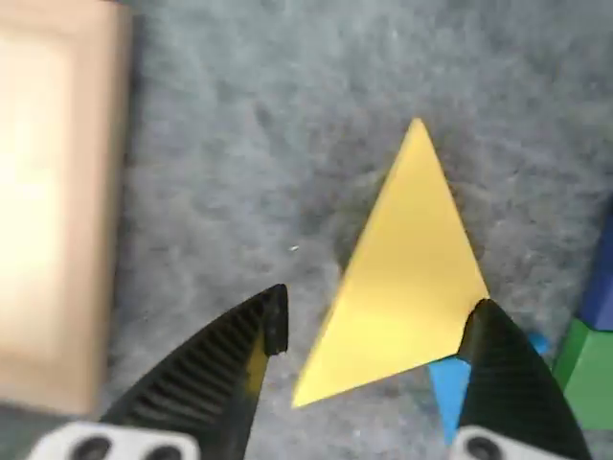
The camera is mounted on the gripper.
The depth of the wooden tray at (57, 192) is 12.5cm.
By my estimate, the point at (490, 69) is 11.0cm from the camera.
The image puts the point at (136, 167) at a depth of 12.3cm.
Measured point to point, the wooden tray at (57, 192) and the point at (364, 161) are 8.8cm apart.
